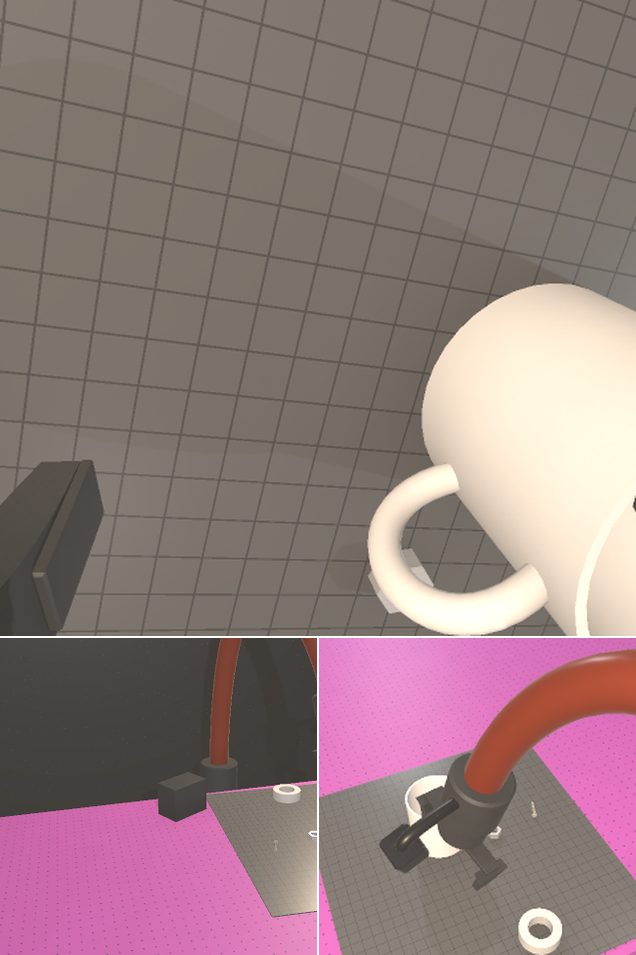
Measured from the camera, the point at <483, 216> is 21 cm away.
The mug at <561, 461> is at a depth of 16 cm.
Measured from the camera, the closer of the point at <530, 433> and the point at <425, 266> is the point at <530, 433>.
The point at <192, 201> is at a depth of 19 cm.
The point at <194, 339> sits 20 cm from the camera.
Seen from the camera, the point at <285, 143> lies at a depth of 19 cm.
